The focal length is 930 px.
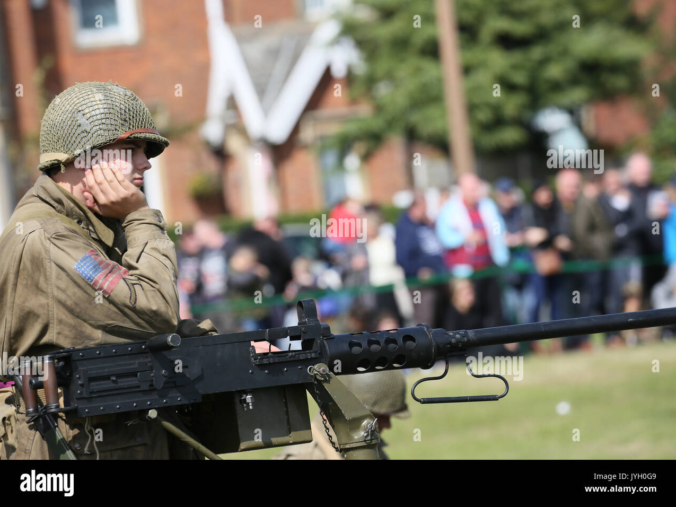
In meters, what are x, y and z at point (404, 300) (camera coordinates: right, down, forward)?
(0.82, 0.58, 11.42)

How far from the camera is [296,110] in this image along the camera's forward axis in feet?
75.4

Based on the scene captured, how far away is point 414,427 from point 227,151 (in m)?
16.4

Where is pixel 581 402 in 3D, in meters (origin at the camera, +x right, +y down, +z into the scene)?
(2.47, 1.51, 9.47)

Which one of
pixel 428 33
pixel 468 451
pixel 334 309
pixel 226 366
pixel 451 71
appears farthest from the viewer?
pixel 428 33

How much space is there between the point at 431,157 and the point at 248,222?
16.0 feet

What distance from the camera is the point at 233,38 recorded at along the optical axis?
23.8 m

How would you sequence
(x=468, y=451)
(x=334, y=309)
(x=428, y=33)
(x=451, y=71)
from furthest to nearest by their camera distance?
(x=428, y=33) → (x=451, y=71) → (x=334, y=309) → (x=468, y=451)

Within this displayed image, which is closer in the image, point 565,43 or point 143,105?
point 143,105

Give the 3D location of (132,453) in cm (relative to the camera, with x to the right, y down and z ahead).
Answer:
(-73, 71, 330)

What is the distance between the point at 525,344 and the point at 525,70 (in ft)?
34.6

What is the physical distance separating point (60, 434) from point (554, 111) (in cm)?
2118

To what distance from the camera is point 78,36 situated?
2417cm

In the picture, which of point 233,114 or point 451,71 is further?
point 233,114

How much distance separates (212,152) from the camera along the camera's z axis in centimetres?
2441

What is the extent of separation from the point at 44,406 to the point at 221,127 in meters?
21.2

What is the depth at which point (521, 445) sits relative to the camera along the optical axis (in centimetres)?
799

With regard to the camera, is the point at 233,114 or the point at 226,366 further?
the point at 233,114

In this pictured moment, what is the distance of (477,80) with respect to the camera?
19.7 m

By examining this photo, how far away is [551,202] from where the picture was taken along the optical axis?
12312mm

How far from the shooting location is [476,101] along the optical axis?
19.7 metres

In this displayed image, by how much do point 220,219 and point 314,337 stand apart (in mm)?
20507

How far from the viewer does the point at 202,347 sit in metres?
3.23
